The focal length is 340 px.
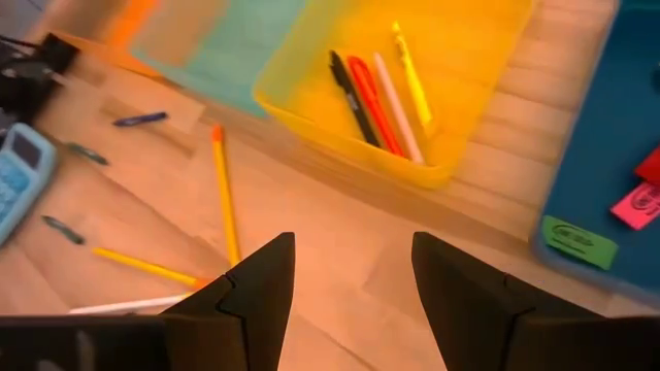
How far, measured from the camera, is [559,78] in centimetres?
28.2

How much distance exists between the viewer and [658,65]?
259mm

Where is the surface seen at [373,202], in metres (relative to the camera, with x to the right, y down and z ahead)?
(0.041, 0.014, 0.298)

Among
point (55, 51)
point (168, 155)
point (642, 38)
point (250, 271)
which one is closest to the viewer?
point (250, 271)

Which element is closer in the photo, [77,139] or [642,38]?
[642,38]

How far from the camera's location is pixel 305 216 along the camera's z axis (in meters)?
0.314

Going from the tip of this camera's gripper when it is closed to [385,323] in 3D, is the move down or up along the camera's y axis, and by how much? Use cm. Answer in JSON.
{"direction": "down", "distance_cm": 8.9}

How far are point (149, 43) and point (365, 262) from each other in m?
0.358

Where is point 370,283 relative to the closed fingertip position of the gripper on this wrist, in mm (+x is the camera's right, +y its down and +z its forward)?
(25, 62, 167)

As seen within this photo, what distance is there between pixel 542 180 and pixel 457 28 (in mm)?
172

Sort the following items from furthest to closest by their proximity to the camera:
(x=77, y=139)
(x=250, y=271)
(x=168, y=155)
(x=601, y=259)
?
(x=77, y=139) → (x=168, y=155) → (x=601, y=259) → (x=250, y=271)

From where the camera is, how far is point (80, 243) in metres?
0.396

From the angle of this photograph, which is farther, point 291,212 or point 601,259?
point 291,212

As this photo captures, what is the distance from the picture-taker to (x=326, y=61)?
1.192ft

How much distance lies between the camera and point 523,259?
0.248m

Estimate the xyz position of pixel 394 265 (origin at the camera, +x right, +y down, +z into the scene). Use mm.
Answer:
(55, 65, 275)

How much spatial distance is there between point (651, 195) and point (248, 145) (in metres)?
0.340

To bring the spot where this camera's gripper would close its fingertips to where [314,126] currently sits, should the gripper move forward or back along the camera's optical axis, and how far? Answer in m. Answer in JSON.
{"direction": "forward", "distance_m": 0.163}

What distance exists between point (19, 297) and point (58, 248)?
71 millimetres

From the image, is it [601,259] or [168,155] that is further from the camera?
[168,155]

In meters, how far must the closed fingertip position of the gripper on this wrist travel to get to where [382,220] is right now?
0.185

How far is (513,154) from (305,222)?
0.613ft

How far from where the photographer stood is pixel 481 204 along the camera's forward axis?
0.883 feet

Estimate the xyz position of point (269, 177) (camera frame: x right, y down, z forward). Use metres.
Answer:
(-0.059, -0.009, 0.342)

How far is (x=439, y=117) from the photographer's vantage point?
0.303m

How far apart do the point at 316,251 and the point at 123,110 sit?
34.9 cm

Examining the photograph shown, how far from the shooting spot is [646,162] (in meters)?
0.231
